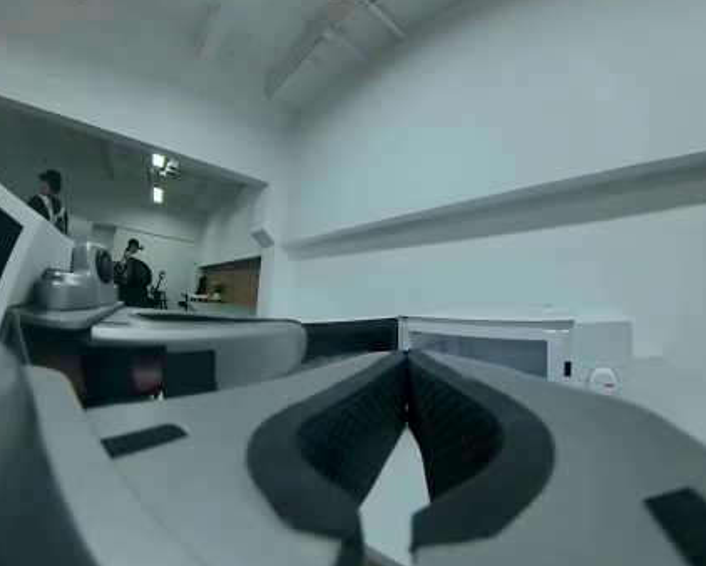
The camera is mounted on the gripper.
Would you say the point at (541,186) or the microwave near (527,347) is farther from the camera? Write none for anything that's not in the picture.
point at (541,186)
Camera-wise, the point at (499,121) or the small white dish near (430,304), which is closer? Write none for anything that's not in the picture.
none
